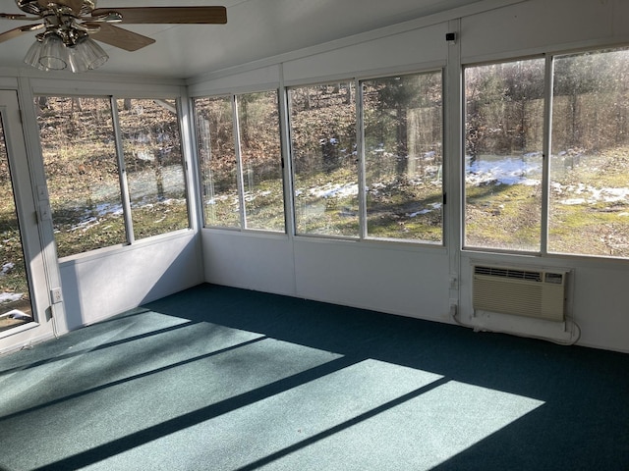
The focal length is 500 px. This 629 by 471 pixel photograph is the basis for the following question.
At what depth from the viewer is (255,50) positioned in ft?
14.7

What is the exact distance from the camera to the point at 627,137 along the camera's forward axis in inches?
130

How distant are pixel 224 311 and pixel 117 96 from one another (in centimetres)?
240

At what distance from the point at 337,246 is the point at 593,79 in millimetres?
2477

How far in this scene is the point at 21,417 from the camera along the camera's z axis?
10.3 feet

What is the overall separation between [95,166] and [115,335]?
166cm

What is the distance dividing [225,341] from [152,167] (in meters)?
2.30

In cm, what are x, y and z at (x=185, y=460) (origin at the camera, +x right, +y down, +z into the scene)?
(-67, 118, 259)

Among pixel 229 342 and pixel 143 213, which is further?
pixel 143 213

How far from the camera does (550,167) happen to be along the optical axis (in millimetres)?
3607

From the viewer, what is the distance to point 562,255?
3.62 metres

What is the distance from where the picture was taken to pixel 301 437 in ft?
8.98

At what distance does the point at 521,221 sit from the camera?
3783mm

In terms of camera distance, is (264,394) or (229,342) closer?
(264,394)

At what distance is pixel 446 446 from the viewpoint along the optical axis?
8.46ft

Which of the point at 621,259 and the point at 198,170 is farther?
the point at 198,170

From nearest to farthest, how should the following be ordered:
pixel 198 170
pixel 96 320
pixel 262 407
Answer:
pixel 262 407
pixel 96 320
pixel 198 170

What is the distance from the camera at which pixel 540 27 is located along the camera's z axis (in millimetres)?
3426

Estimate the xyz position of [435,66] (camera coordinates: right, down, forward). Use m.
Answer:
(0.96, -1.34, 3.94)

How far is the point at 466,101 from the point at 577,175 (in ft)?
3.23

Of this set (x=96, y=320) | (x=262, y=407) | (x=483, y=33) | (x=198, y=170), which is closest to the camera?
(x=262, y=407)

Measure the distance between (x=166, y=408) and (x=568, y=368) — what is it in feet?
8.61

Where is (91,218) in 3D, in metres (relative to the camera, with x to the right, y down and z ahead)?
(-2.17, -0.17, 4.85)
